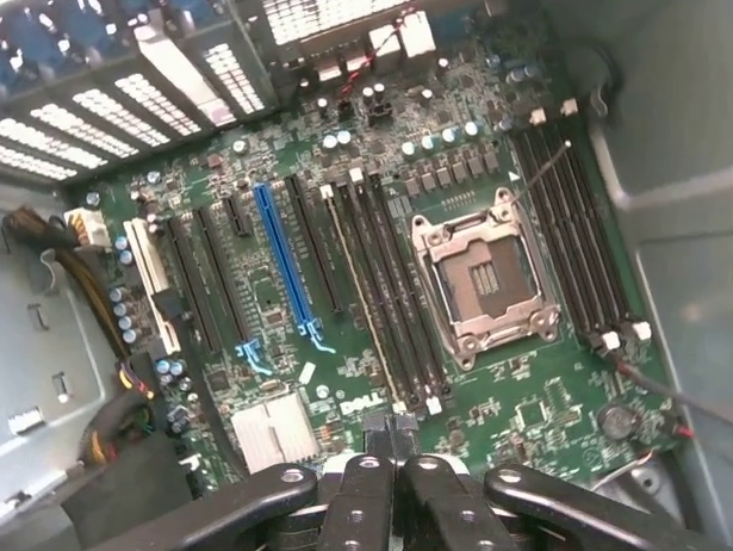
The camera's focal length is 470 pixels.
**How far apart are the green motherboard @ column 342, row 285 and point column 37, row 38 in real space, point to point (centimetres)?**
19.0 centimetres

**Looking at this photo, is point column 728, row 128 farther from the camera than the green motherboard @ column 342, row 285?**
nope

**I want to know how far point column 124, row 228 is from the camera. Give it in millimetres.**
298 millimetres

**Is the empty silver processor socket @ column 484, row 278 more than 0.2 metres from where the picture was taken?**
yep

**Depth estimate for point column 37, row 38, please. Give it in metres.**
0.177 metres

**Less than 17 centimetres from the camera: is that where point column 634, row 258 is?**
nope

